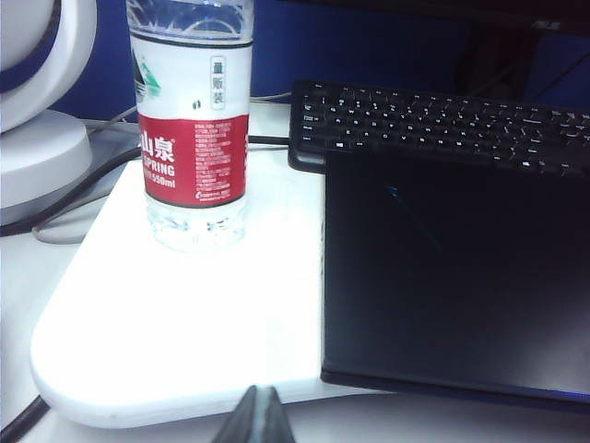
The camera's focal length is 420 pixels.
The keyboard at (442,124) is at a depth of 439 millimeters.
Measured at the fingertips, my distance to the lid at (455,267) is 192 millimeters.
Seen from the wrist camera, the white board at (183,314) is offset from the fingertips by 54 millimeters to the left.
Taken left-right from the claw, the keyboard at (442,124) is located 151 millimeters to the right.
